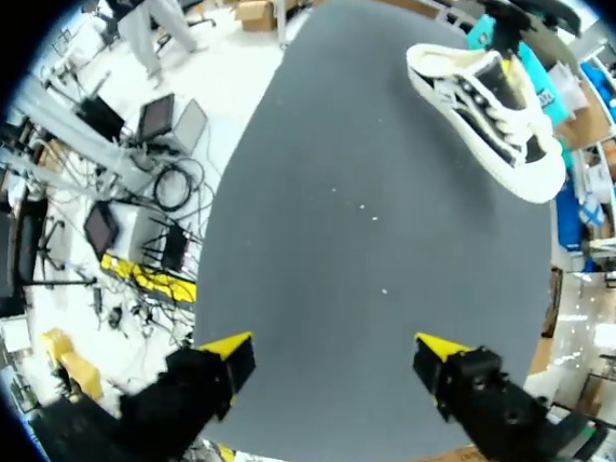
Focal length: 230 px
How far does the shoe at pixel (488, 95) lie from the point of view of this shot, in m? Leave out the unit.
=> 0.142
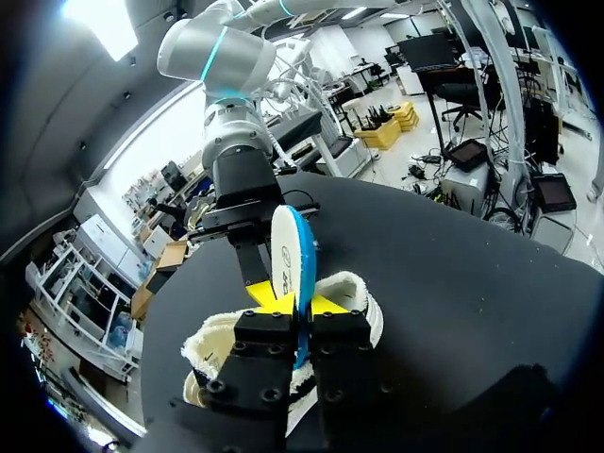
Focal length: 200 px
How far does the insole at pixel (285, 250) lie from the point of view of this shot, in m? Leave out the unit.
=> 0.116
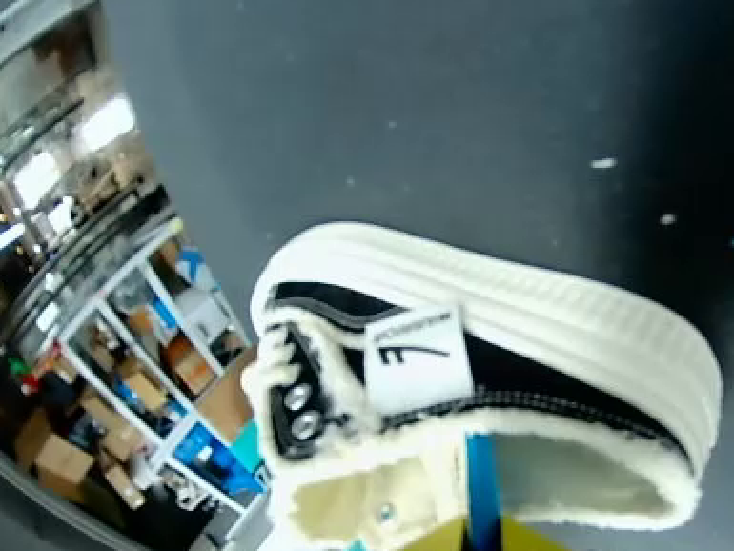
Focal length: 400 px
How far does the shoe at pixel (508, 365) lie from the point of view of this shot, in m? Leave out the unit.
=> 0.108
